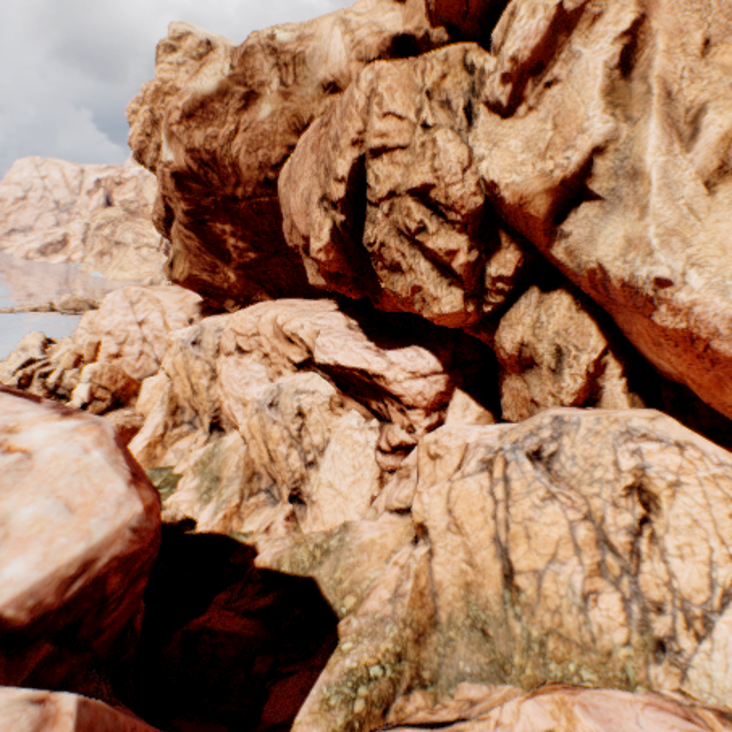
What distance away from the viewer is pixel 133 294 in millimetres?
39784

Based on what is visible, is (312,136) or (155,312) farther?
(155,312)

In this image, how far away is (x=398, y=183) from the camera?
16.0 m

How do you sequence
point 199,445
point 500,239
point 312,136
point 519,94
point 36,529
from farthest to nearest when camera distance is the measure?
point 199,445 > point 312,136 > point 500,239 > point 519,94 > point 36,529

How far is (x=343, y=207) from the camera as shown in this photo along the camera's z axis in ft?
58.1

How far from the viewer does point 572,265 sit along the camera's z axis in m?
13.6

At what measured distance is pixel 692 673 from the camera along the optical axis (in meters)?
10.5

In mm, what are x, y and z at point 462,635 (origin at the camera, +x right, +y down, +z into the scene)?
(2327, 6542, 13111)

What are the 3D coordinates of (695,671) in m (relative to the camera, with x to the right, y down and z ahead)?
(6.26, 5.79, 10.52)

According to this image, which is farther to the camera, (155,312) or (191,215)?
(155,312)

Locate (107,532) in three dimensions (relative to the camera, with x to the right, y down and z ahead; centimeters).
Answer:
(-431, 274, 853)

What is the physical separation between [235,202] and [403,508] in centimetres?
1880

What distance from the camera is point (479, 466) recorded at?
1424 centimetres

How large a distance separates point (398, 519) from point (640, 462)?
764 cm

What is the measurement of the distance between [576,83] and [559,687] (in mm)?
13208

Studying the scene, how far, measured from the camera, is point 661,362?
42.9 ft

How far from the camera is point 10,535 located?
774 cm

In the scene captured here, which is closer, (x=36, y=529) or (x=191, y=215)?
(x=36, y=529)

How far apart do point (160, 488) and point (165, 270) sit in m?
14.3

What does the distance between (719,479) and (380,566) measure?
8901mm

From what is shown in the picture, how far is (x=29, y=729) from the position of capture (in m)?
4.59

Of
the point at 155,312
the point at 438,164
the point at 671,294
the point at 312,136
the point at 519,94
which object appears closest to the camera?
the point at 671,294

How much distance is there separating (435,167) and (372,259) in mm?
4868
